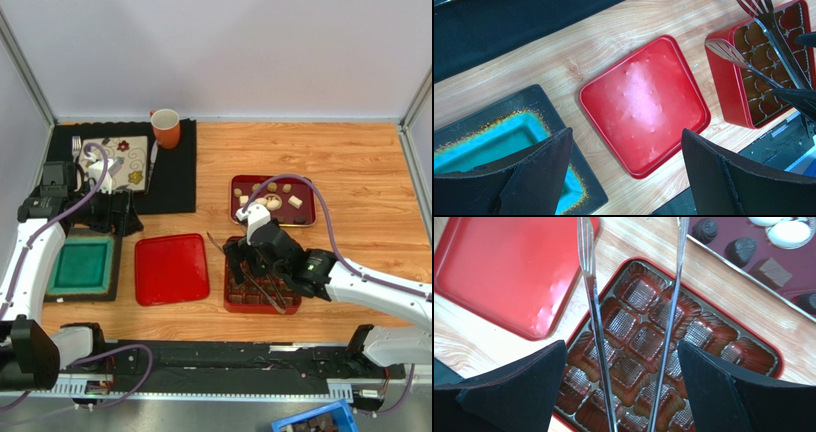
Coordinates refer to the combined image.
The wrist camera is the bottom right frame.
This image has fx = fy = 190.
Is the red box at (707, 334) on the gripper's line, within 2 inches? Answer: No.
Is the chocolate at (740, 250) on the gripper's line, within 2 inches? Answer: No.
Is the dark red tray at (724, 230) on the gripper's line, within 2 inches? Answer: No.
